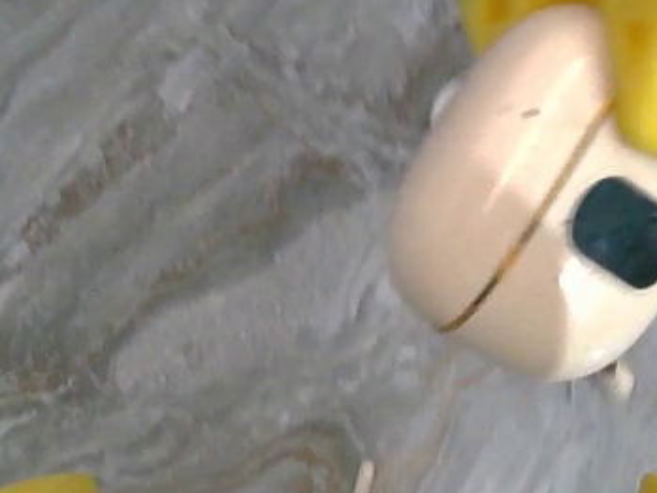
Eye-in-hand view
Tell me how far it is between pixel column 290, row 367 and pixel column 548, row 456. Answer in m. Approximately 0.13 m.
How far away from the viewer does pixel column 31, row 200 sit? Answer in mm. Approximately 458 mm.
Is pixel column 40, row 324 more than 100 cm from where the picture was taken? No.
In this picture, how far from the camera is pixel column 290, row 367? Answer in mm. Approximately 360 mm.
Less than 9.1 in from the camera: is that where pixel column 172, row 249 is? No.
